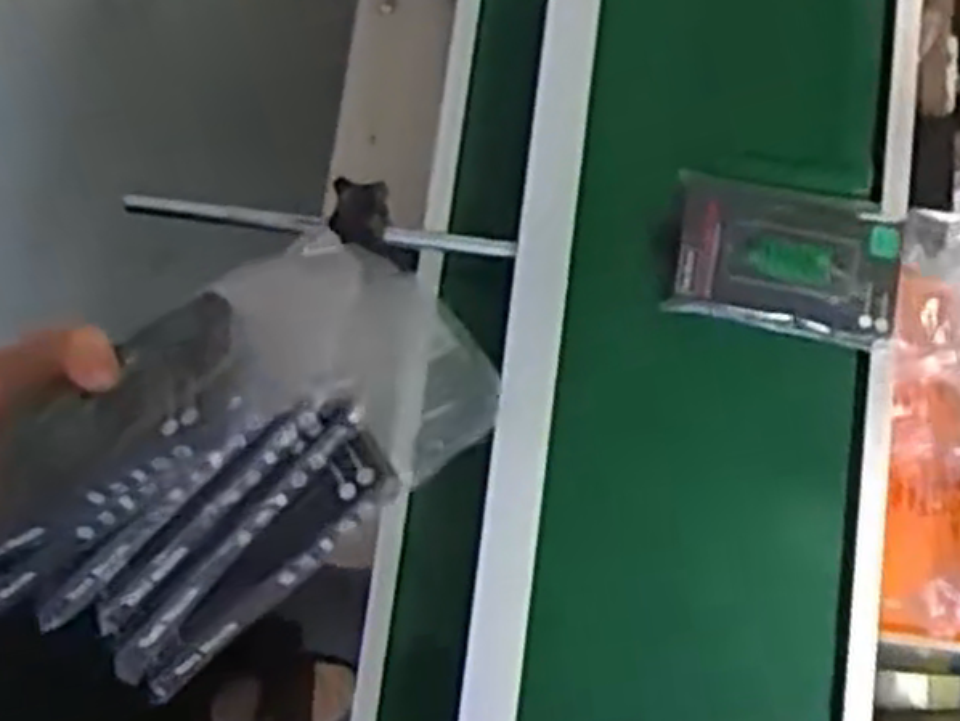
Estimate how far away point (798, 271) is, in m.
0.724
